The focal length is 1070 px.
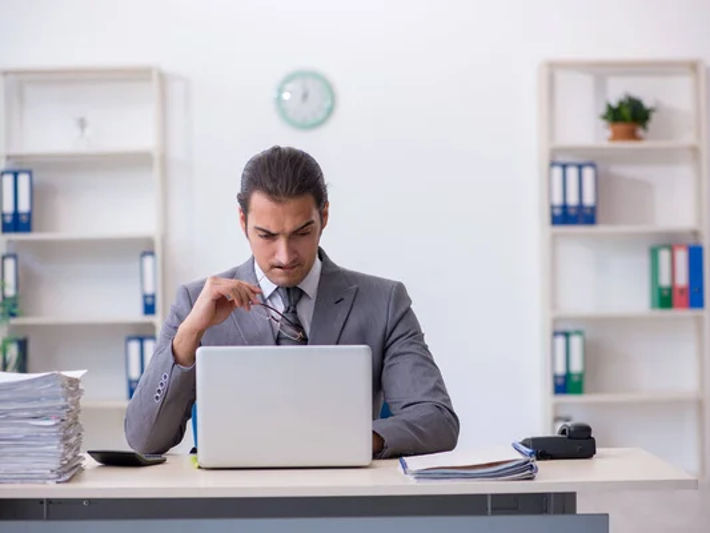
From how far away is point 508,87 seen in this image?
17.3 feet

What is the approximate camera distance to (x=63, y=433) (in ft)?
6.64

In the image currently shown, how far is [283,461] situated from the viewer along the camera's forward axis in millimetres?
2030

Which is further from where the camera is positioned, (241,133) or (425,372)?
(241,133)

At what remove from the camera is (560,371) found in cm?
511

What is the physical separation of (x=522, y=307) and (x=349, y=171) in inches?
42.9

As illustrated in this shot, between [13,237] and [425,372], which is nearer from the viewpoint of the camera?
[425,372]

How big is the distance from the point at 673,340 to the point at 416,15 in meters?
2.07

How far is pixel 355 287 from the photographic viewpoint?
2.71 metres

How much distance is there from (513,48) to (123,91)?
1938 mm

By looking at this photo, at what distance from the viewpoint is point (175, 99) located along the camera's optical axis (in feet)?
17.2

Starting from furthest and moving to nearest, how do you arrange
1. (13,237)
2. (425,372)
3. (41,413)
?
(13,237), (425,372), (41,413)

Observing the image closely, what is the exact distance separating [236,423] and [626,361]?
3.70m

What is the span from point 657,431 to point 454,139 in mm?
1779

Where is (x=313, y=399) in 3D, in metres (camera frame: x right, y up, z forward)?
(-0.08, -0.25, 2.01)

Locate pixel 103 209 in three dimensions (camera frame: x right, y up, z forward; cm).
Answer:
(-124, 28, 524)

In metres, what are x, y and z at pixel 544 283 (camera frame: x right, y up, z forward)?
(0.92, -0.08, 5.16)

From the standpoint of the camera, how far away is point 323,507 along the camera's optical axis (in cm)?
205

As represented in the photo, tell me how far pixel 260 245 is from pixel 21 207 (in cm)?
286

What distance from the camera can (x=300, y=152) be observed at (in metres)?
2.58

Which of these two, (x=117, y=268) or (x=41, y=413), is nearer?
(x=41, y=413)

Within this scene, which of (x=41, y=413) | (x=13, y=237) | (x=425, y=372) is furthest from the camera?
(x=13, y=237)

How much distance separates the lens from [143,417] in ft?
8.01
